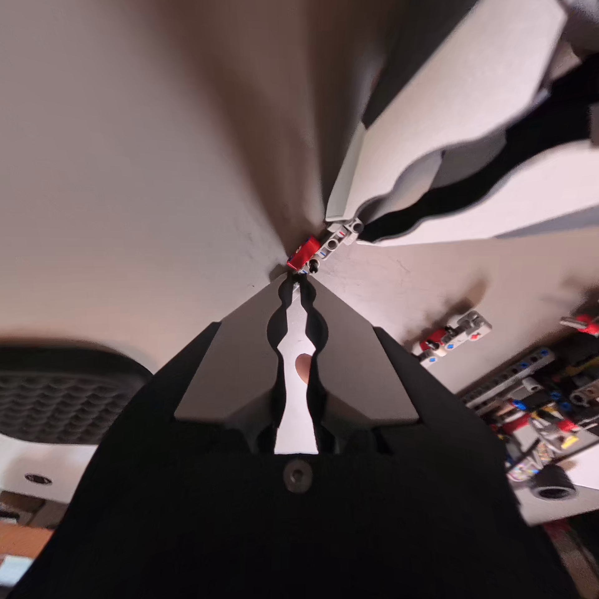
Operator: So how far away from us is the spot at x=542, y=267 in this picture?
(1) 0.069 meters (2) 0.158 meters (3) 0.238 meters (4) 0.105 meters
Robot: 2
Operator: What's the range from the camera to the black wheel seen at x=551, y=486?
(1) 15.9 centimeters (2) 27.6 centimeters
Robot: 2
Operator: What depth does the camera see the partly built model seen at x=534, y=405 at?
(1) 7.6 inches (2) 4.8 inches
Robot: 1
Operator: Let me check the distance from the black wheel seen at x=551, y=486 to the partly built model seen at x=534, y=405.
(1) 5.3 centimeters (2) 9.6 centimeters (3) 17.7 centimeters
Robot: 3
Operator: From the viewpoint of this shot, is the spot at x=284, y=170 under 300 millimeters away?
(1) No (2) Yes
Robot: 2
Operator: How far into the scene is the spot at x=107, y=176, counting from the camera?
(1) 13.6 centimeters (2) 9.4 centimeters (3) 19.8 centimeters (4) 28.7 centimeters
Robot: 1
